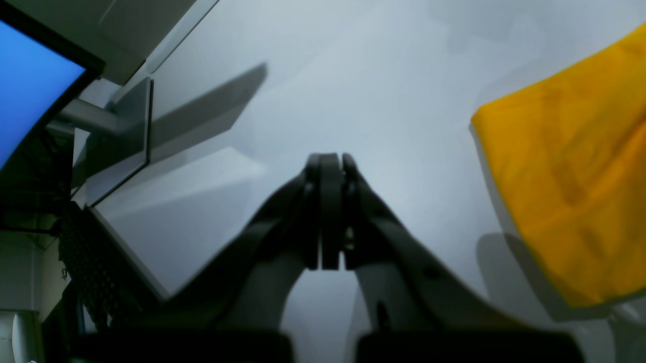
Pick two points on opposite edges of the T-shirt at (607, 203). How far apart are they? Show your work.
Physical span ≈ 15.2 cm
Endpoints: (559, 72), (639, 290)
Span in pixels = √((639 − 559)² + (290 − 72)²) = 232 px
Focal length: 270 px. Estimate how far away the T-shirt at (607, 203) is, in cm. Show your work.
Distance from the camera = focal length × physical span ÷ span in pixels = 270 × 15.2 ÷ 232 = 17.7 cm
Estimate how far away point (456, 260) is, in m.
0.222
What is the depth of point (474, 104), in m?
0.238
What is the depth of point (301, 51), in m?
0.380
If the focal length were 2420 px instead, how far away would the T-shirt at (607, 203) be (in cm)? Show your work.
Distance from the camera = focal length × physical span ÷ span in pixels = 2420 × 15.2 ÷ 232 = 158.6 cm
